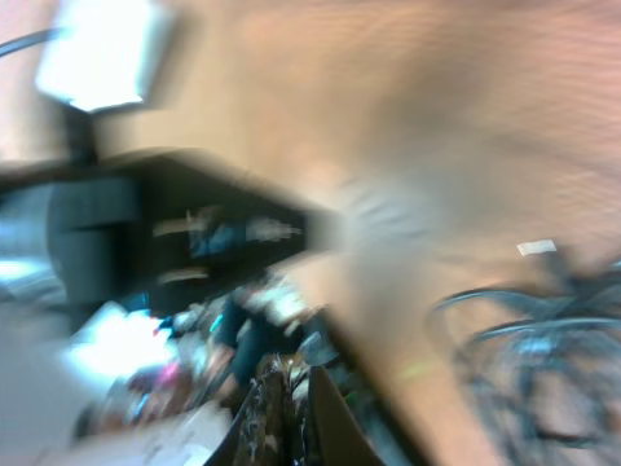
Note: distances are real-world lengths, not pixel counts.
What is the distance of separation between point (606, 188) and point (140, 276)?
20.6 centimetres

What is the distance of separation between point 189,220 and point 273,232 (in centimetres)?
3.8

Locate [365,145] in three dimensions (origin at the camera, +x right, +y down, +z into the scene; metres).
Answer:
(0.049, -0.077, 0.373)

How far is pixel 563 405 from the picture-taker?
227 millimetres

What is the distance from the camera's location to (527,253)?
0.233 metres

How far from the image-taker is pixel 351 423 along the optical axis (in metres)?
0.067

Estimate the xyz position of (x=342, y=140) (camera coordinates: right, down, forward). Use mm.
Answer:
(31, -90, 410)

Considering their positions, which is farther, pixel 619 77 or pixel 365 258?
pixel 365 258

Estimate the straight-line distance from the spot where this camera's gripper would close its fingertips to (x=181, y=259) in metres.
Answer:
0.100

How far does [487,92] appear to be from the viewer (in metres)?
0.240

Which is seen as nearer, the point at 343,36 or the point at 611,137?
the point at 611,137

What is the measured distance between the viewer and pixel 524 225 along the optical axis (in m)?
0.232

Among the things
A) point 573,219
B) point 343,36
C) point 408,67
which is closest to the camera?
point 573,219

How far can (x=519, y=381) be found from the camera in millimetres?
253

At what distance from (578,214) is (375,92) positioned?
193 mm

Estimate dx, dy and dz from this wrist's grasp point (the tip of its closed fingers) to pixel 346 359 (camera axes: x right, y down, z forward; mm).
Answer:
(41, 106, 374)

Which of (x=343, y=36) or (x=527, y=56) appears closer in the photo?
(x=527, y=56)

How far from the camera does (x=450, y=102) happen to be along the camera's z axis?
0.878 ft

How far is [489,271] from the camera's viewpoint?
0.260 meters

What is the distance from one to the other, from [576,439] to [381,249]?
0.196 m

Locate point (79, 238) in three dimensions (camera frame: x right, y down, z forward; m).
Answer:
(-0.088, 0.002, 0.158)

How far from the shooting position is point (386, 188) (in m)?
0.353

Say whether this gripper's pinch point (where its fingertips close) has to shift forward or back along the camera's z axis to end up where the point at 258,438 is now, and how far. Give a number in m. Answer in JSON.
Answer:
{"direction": "back", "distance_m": 0.033}

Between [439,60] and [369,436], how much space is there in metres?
0.331

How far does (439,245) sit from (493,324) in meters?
0.065

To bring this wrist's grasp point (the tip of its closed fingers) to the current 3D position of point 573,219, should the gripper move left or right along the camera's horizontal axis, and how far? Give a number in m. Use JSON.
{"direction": "right", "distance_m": 0.130}

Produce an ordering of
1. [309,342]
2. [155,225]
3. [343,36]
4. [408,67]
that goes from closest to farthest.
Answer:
[155,225], [408,67], [343,36], [309,342]
